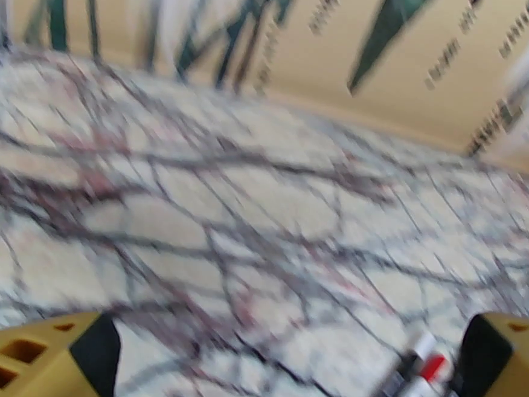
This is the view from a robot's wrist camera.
the red cap near (436, 362) left-right relation to gripper: Right.
fingers-to-red cap near (436, 362) vertical offset, gripper frame: 273mm down.
the red cap near (436, 362) along-axis offset from the jaw tips: 137mm.
